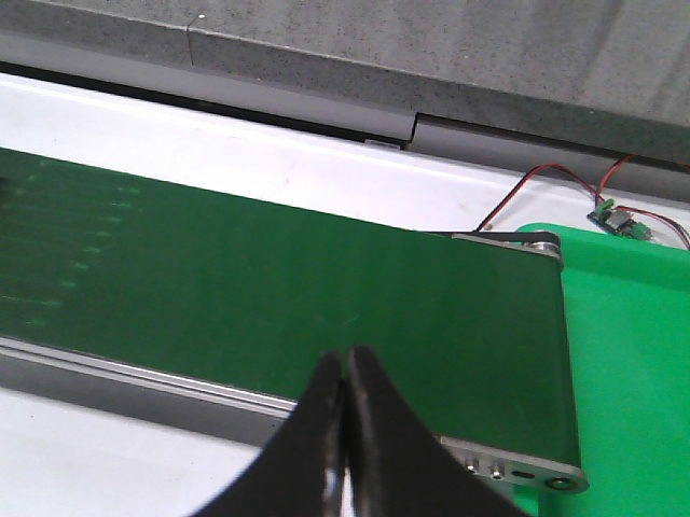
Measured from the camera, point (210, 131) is 54.8 cm away.
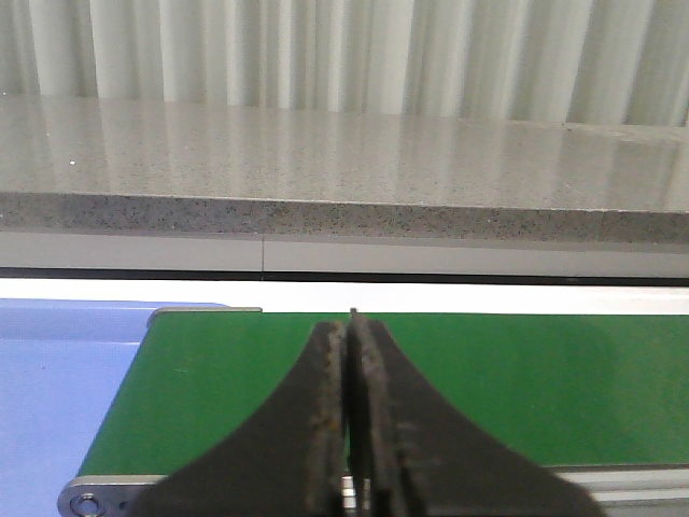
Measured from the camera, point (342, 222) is 57.0 cm away.
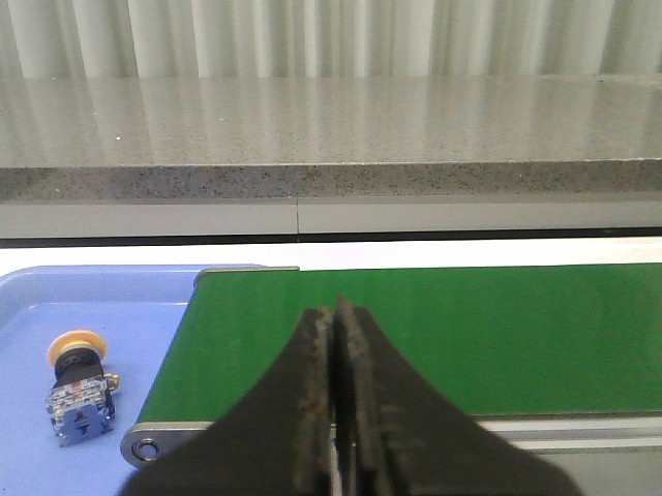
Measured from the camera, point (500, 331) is 32.2 cm away.
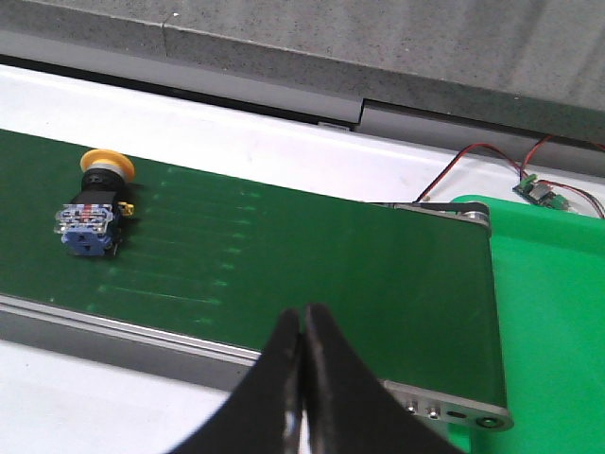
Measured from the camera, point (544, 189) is 50.3 cm away.
